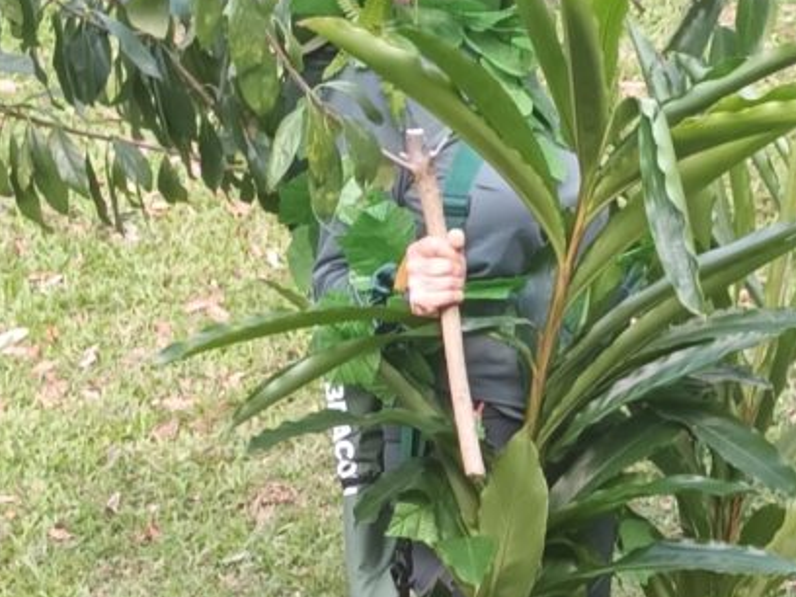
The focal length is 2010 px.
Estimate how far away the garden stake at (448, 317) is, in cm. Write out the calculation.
Endpoints: (415, 128), (479, 481)
Real size ≈ 40.1 cm
Apparent size = √((479 - 415)² + (481 - 128)²) = 359 px
Distance from the camera = focal length × real size / apparent size = 2010 × 40.1 / 359 = 224.5 cm
